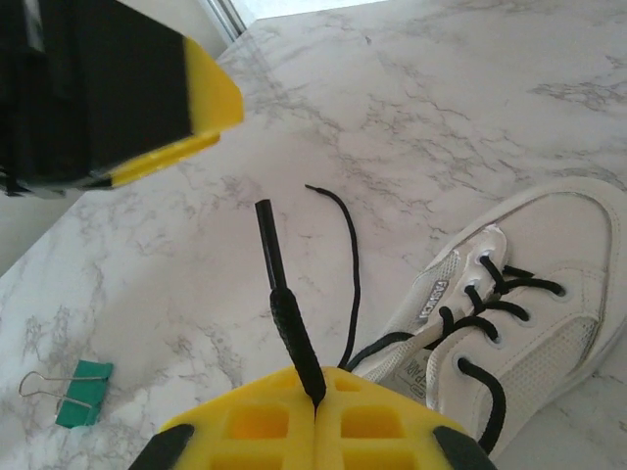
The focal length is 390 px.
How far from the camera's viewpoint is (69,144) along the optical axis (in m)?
0.123

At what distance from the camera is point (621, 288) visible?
15.9 cm

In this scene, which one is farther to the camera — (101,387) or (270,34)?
(270,34)

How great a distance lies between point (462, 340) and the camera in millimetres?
143

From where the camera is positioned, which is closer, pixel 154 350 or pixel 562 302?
pixel 562 302

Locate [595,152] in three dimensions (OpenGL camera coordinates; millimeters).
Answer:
(183, 56, -248)

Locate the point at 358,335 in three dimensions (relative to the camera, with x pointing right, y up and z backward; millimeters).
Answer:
(29, -63, -249)

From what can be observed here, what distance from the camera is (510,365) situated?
0.461 feet

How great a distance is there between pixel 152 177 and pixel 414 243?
390 mm

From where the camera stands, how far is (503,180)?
0.268 metres

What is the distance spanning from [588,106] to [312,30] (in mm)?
415

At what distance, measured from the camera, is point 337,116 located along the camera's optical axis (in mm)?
407

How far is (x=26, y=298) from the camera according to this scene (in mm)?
481

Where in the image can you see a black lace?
(282,294)

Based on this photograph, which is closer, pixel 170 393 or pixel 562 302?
pixel 562 302

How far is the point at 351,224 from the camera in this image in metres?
0.305

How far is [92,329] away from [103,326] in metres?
0.014

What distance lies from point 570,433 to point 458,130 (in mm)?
227
